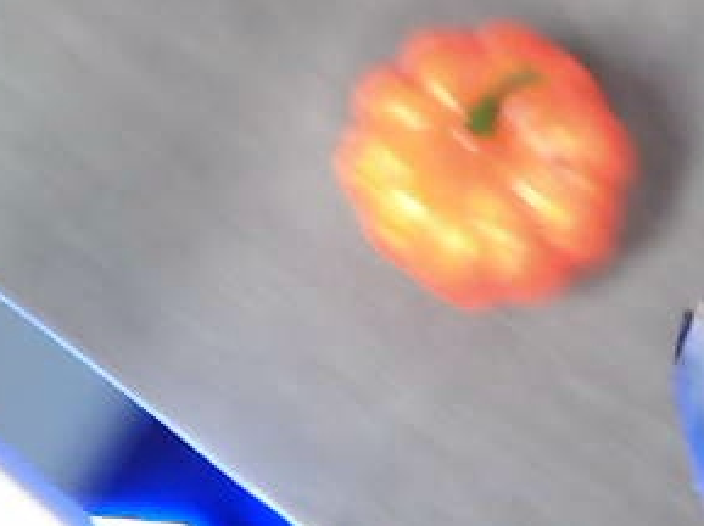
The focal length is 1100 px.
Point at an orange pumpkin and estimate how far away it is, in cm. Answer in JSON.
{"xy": [485, 157], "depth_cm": 29.6}
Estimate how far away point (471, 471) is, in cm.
32.4
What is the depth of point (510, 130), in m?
0.296
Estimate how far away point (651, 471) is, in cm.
30.7
